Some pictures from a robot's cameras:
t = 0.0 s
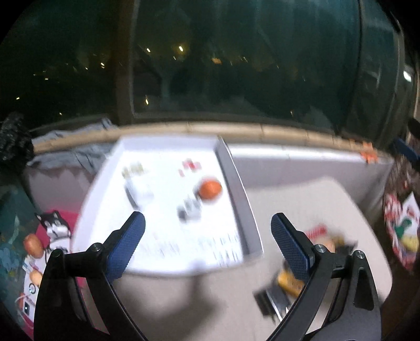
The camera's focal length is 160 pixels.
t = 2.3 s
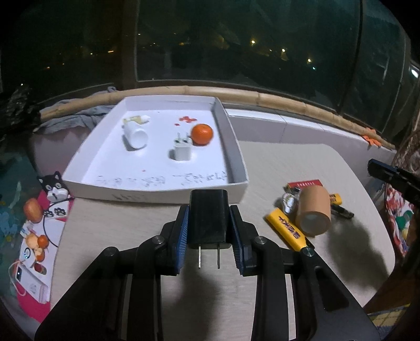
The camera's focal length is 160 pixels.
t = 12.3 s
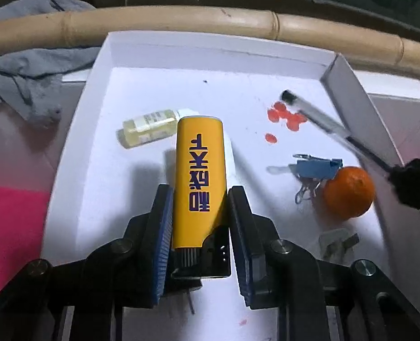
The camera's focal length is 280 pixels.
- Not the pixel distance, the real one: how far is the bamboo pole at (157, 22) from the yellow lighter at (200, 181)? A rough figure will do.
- 19 centimetres
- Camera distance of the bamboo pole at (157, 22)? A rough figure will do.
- 24 centimetres
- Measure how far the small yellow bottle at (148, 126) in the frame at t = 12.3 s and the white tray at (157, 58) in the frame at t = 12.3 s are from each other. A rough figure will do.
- 10 centimetres
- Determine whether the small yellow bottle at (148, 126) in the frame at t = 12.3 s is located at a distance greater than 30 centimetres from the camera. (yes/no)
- no
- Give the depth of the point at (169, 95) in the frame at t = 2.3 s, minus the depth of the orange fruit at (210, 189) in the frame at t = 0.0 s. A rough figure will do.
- 11 centimetres
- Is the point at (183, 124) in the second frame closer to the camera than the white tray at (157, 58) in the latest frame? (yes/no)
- no
